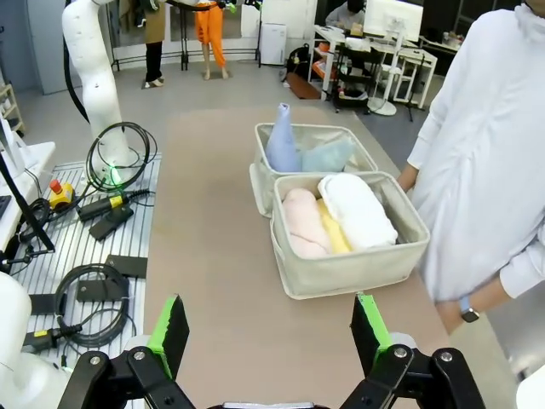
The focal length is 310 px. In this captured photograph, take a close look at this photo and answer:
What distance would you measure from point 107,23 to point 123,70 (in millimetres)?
809

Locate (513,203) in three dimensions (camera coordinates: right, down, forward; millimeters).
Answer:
(456, -14, 463)

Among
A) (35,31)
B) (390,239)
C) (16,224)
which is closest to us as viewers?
(390,239)

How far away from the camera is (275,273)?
0.631 metres

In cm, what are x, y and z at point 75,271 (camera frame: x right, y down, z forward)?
(-53.2, 16.3, 70.4)

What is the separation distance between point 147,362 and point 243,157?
85.1 centimetres

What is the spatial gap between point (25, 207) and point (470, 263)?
1.019 m

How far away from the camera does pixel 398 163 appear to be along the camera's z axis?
8.338 feet

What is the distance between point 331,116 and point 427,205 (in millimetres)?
2512

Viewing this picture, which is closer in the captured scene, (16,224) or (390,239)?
(390,239)

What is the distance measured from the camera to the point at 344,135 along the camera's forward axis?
857 mm

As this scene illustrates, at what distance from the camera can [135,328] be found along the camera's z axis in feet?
2.135

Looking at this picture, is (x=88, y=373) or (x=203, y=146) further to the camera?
(x=203, y=146)

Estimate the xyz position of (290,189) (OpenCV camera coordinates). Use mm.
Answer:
(38, -46, 667)

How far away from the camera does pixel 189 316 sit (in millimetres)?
545

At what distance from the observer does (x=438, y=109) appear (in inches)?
26.16

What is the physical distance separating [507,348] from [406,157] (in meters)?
1.850

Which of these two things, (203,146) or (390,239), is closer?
(390,239)

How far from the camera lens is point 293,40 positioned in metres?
3.916

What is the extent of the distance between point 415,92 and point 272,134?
11.303ft

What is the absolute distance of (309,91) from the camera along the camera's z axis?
3349 mm

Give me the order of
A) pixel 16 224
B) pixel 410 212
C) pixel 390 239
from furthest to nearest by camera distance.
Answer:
1. pixel 16 224
2. pixel 410 212
3. pixel 390 239

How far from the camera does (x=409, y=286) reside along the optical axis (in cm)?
62.1
